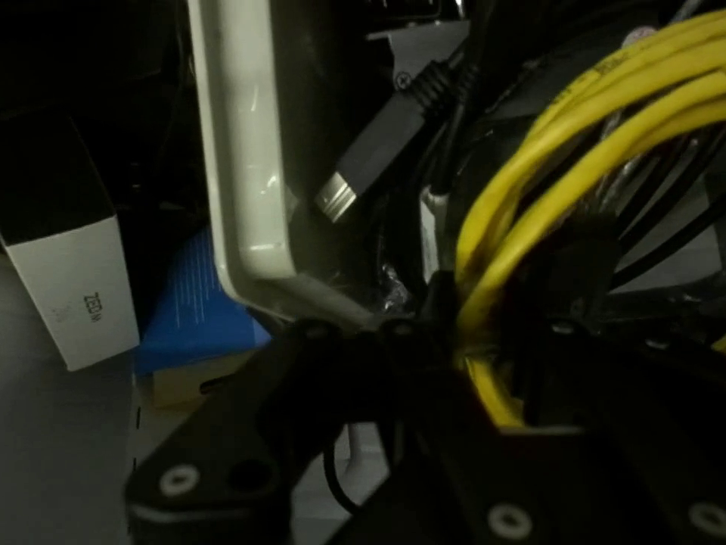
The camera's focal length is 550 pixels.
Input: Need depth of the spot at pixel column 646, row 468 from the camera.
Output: I'd estimate 7.5 cm.
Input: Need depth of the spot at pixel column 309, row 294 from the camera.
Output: I'd estimate 17.3 cm.
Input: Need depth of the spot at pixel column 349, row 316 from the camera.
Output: I'd estimate 20.8 cm.
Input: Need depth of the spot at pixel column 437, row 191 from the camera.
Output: I'd estimate 16.4 cm.
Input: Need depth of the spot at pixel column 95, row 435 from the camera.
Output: I'd estimate 34.6 cm.
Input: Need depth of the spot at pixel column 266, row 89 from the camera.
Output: I'd estimate 13.8 cm.
